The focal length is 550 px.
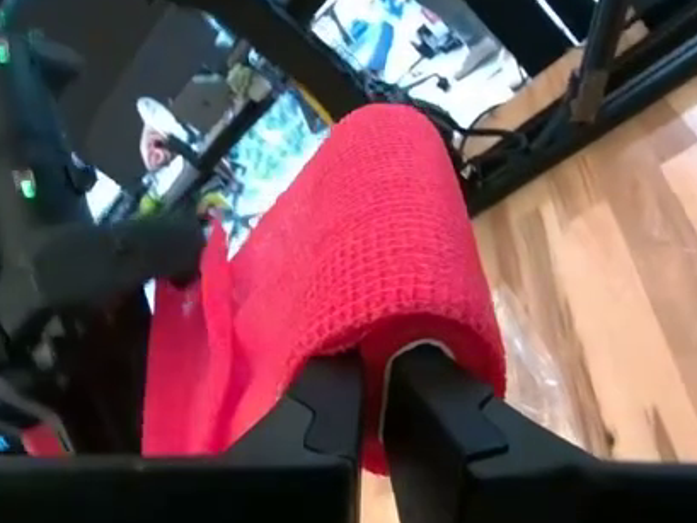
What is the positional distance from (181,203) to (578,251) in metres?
1.991

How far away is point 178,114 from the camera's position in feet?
7.675

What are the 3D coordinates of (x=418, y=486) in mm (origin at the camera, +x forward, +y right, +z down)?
(76, 9, 31)

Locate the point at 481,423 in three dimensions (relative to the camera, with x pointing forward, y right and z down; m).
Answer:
(0.067, 0.016, 0.019)

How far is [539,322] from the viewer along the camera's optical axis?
45.0cm

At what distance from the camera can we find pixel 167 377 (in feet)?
0.557

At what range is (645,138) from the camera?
1.585 feet

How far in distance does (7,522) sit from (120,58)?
3.641 meters

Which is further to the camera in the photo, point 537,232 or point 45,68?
point 537,232

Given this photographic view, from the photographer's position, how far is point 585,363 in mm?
397

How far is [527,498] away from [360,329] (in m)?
0.045

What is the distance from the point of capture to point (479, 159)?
23.75 inches

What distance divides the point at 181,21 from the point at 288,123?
2.786ft

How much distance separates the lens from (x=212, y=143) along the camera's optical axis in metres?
2.034

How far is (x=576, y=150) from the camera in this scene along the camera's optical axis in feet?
1.761

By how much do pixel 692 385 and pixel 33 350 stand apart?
1.139 ft

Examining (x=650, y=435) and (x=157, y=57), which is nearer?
(x=650, y=435)

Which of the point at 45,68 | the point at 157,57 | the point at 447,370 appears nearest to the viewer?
the point at 447,370

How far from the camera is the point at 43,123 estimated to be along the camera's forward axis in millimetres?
204

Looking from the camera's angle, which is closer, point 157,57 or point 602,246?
point 602,246

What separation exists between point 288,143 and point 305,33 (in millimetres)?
3060

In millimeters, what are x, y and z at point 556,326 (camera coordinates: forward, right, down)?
(436, 159, 50)

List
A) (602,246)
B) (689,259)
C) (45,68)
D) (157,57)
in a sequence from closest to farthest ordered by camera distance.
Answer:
1. (45,68)
2. (689,259)
3. (602,246)
4. (157,57)
